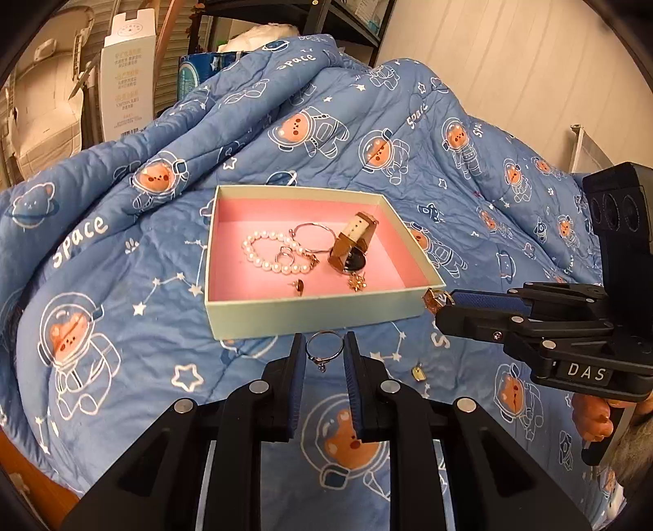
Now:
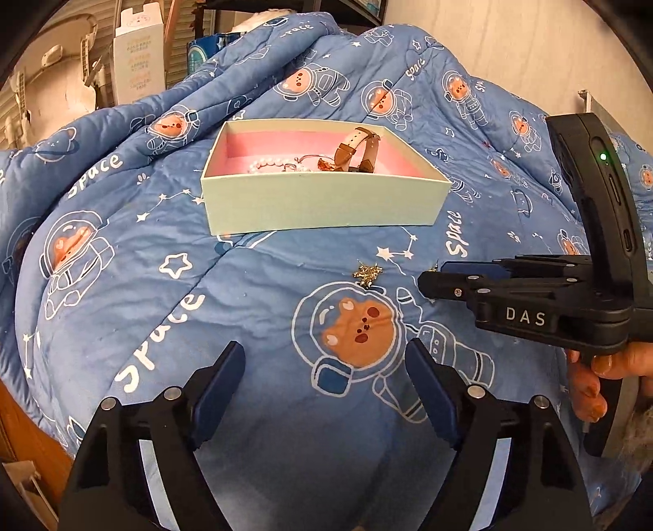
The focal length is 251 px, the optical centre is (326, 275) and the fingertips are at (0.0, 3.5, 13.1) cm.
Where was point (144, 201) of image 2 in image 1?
[137, 286]
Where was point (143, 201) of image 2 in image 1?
[136, 285]
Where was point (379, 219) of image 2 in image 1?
[372, 320]
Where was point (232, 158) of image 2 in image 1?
[224, 222]
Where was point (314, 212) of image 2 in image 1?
[313, 322]
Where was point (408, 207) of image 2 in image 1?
[400, 309]
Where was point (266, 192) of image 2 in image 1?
[268, 312]
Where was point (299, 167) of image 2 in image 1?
[294, 247]
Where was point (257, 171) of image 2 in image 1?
[251, 251]
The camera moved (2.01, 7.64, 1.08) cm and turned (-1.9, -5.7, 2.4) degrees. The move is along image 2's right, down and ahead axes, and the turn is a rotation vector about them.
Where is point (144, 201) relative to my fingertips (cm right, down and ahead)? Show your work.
Match in image 1: (137, 286)
Lens distortion: too large to triangulate
Depth by eye ≈ 17.9 cm
Right of the camera ≈ -16.8 cm
Down from the camera ≈ -6.8 cm
Offset = (right, down, depth) - fingertips = (-16.8, -6.8, 17.9) - (0.0, 3.5, 13.1) = (-16.8, -10.3, 4.8) cm
Between the fingers? no
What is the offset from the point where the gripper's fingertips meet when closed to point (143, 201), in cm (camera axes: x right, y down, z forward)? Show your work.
Match in image 1: (136, 285)
Lens distortion: too large to triangulate
Depth by eye ≈ 18.0 cm
Right of the camera ≈ -16.9 cm
Down from the camera ≈ -6.9 cm
Offset = (right, down, depth) - fingertips = (-16.9, -6.9, 18.0) - (0.0, 3.5, 13.1) = (-16.9, -10.4, 4.9) cm
Between the fingers? no
